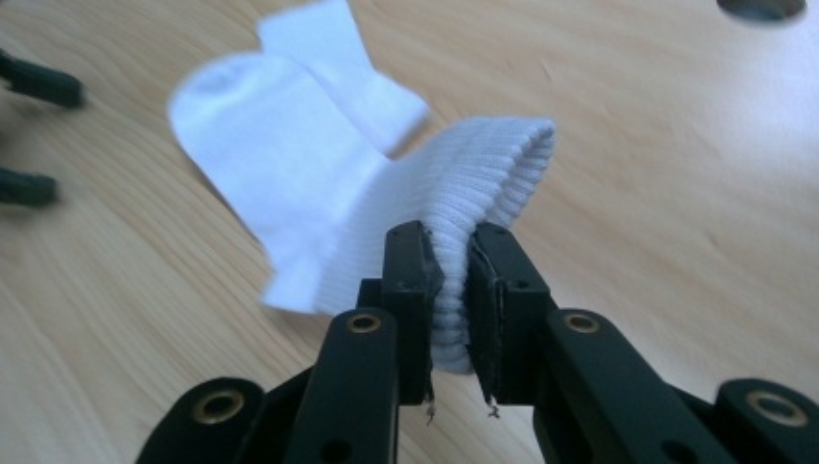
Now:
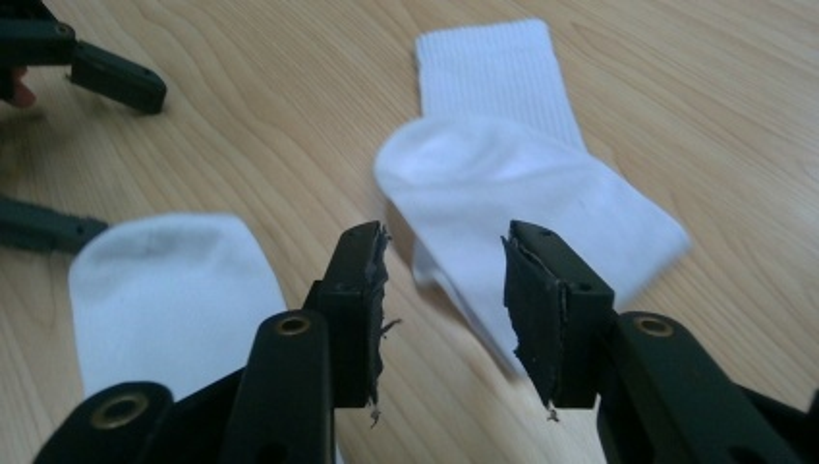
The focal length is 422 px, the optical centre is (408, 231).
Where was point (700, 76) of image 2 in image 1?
[451, 17]
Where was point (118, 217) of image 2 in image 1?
[58, 184]
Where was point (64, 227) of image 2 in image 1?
[20, 180]
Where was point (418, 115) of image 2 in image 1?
hidden
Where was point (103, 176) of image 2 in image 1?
[42, 161]
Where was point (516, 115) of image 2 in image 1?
[328, 63]
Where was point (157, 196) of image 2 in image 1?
[85, 165]
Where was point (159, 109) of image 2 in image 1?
[77, 103]
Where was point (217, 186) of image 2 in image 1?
[128, 150]
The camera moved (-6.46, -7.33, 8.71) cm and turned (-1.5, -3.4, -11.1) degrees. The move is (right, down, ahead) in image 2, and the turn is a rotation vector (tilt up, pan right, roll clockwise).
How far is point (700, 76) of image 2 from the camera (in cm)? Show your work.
In image 1: (451, 17)
Lens distortion: small
Without the rotation = (451, 17) rotated by (1.5, 3.4, 11.1) degrees = (520, 16)
Shift in x = 520 - 700 = -180 px
Pixels from centre = 520 - 408 = 112 px
Depth = (focal length * move right - pixels from centre * move ahead) / shift = (422 * (-6.46) - 112 * 8.71) / (-180) = (-2726.12 - 975.52) / (-180) = -3701.64 / (-180) = 20.6 cm
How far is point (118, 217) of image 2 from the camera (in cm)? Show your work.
In image 1: (58, 184)
Lens distortion: small
Without the rotation = (58, 184) rotated by (1.5, 3.4, 11.1) degrees = (112, 114)
Shift in y = 114 - 217 = -103 px
Pixels from centre = 114 - 231 = -117 px
Depth = (focal length * move down - pixels from centre * move ahead) / shift = (422 * (-7.33) - (-117) * 8.71) / (-103) = (-3093.26 - (-1019.07)) / (-103) = -2074.19 / (-103) = 20.1 cm
